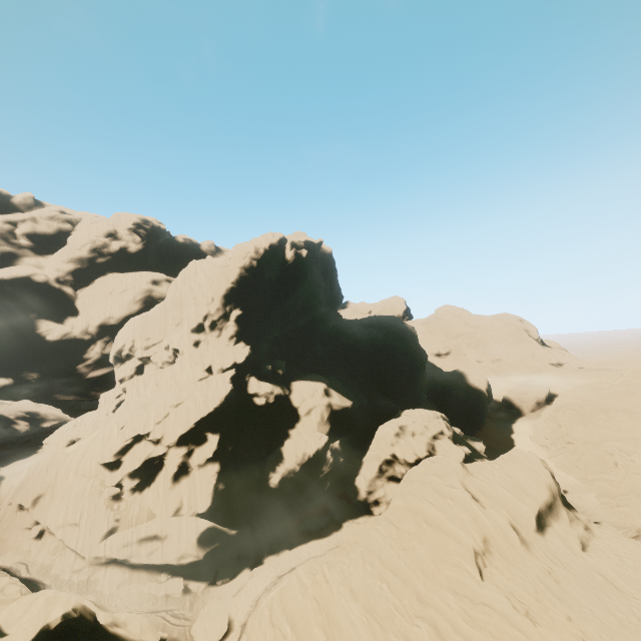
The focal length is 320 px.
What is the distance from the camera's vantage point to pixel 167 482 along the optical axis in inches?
1523

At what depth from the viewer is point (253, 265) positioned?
50406mm

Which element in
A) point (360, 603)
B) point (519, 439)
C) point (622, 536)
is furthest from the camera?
point (519, 439)

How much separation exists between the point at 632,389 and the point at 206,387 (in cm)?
6060

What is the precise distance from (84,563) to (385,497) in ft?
115

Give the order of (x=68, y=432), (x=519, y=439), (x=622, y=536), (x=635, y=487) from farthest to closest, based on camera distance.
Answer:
(x=519, y=439) → (x=68, y=432) → (x=635, y=487) → (x=622, y=536)

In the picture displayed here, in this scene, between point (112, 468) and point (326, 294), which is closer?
point (112, 468)

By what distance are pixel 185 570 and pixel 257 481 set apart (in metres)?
11.1

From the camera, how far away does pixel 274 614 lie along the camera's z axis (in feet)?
83.6

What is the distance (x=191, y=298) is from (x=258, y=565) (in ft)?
145

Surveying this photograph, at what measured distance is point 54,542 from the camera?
36.6 m

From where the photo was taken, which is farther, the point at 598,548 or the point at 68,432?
the point at 68,432

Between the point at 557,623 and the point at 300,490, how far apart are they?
3033 centimetres

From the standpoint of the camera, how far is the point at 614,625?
17391 mm

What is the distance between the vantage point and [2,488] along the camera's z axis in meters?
46.5

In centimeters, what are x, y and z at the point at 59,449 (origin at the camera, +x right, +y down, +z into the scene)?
(-4157, 2050, 5106)

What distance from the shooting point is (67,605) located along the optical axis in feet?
67.6

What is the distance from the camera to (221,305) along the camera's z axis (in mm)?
49312

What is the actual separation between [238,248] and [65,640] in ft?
146

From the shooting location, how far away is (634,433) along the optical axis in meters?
42.2

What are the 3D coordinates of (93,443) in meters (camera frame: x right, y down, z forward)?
(-33.71, 18.23, 47.62)

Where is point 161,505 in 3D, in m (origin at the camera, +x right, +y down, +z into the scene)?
(-18.59, 21.64, 37.53)

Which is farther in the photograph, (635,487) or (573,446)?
(573,446)
